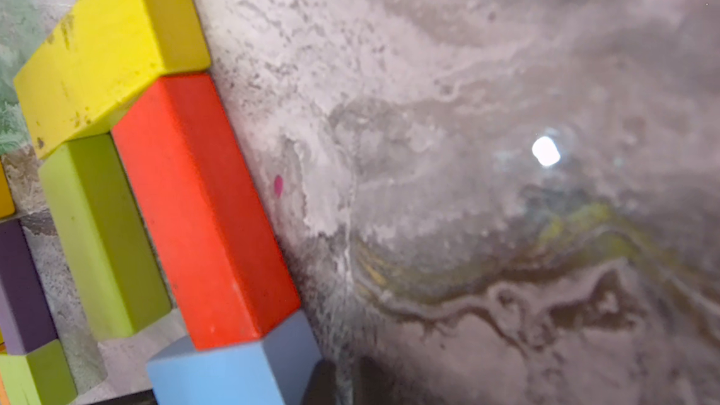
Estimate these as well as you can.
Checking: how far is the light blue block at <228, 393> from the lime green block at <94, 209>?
approx. 7 cm

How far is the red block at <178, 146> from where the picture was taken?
approx. 10 cm

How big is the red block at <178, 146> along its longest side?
approx. 6 cm

